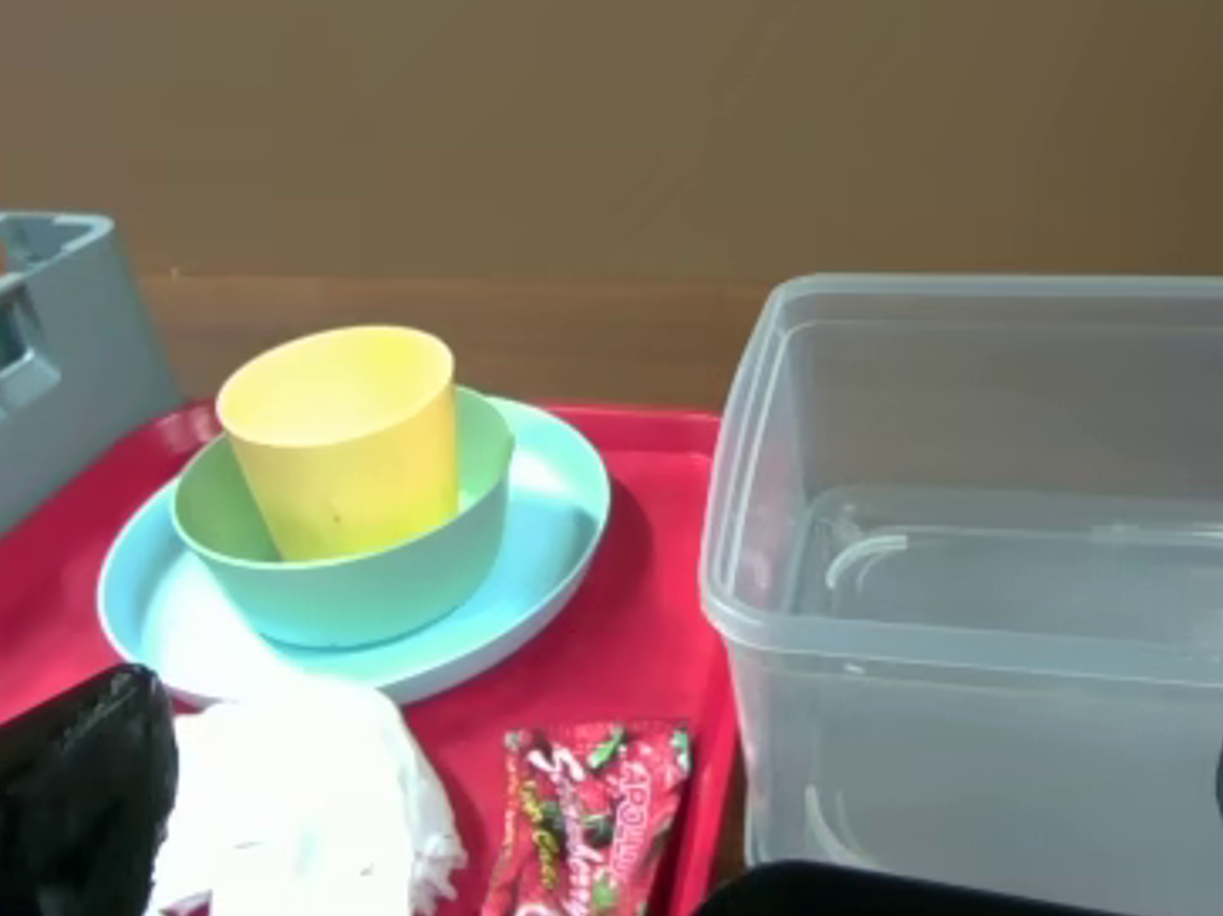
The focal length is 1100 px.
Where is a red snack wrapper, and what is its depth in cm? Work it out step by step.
Location: (598, 776)
Opposite edges: (505, 814), (669, 838)
Apparent size = √((669 - 505)² + (838 - 814)²) = 166 px
Actual size ≈ 4.6 cm
Distance = focal length · actual size / apparent size = 1100 · 4.6 / 166 = 30.5 cm
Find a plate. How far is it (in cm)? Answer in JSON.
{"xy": [180, 631], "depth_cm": 37.9}
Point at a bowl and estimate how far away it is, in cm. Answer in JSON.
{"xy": [358, 597], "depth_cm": 34.1}
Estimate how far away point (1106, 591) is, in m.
0.373
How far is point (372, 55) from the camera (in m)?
0.623
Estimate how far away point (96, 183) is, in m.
0.697
